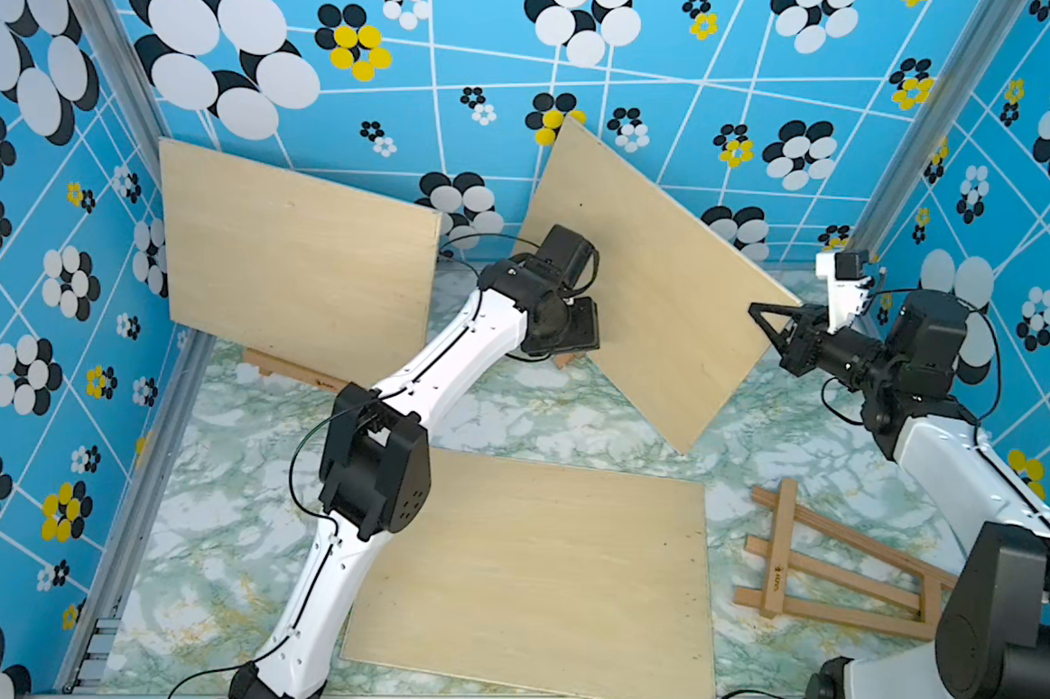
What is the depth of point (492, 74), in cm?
98.9
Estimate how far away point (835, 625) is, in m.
0.835
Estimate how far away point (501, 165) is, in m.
1.110
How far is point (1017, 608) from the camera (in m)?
0.436
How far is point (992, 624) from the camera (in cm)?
43.6
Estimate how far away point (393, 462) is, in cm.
58.0
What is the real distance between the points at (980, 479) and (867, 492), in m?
0.460
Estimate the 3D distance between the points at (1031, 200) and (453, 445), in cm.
84.1
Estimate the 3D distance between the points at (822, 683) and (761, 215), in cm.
77.5
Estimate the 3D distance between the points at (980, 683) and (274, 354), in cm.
91.0
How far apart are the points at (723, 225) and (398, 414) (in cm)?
84.1
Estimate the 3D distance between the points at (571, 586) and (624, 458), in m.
0.207
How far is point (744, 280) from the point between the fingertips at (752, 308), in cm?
3.9
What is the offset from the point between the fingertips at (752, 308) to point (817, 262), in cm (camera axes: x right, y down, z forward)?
3.9, -4.9, -8.7
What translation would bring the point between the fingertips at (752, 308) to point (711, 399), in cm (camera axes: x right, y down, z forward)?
-3.2, 12.1, 5.8
